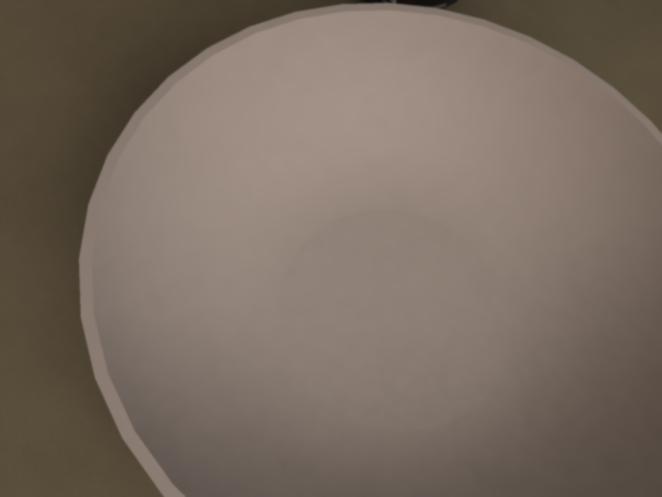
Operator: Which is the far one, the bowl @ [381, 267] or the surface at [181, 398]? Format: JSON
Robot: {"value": "bowl @ [381, 267]"}
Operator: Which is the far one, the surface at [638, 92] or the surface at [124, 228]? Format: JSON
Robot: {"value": "surface at [638, 92]"}
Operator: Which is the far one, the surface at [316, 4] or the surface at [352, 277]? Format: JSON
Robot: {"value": "surface at [316, 4]"}
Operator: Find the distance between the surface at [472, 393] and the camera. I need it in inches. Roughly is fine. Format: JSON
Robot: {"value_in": 9}
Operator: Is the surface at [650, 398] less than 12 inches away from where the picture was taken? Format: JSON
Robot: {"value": true}
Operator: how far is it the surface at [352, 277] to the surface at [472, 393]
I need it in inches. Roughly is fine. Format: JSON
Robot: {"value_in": 2}
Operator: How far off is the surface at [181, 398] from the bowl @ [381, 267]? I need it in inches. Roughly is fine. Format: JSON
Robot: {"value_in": 3}
